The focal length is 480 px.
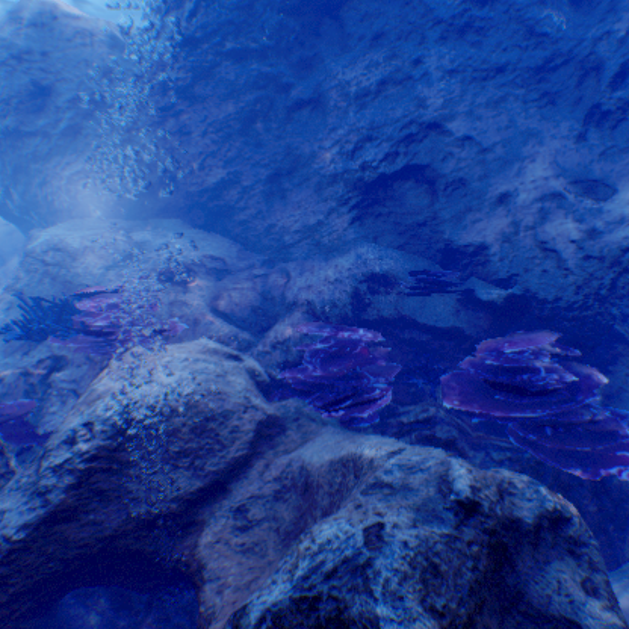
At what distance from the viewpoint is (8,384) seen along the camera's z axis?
6082 mm

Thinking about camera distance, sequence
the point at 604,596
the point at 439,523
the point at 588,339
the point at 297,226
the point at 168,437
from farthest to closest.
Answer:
the point at 297,226
the point at 588,339
the point at 168,437
the point at 604,596
the point at 439,523

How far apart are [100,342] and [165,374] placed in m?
1.77

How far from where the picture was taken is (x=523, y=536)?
10.4 feet

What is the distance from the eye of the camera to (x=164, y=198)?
8316 millimetres

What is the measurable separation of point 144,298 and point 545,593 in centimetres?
521

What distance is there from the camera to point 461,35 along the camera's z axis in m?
6.45

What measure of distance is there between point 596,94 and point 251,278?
219 inches

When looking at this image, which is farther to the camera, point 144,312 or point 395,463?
point 144,312

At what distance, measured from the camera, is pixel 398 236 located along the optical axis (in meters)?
6.89

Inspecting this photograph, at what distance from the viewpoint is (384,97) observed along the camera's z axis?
6.68m

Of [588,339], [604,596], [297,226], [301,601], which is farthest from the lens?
[297,226]

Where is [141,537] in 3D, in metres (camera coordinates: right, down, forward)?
(-1.31, 1.72, 4.13)

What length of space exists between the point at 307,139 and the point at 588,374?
5017 mm

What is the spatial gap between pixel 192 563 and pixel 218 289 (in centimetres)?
407

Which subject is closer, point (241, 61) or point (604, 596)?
point (604, 596)

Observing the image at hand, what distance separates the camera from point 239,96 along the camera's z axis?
728cm

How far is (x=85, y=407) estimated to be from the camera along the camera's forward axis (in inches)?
167

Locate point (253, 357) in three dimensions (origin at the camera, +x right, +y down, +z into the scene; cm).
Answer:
(-66, 47, 571)

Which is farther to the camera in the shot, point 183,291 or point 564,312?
point 183,291

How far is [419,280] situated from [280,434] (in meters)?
2.70

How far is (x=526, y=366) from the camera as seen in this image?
4.78 m

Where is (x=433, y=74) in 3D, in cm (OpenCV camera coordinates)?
(171, -343, 651)
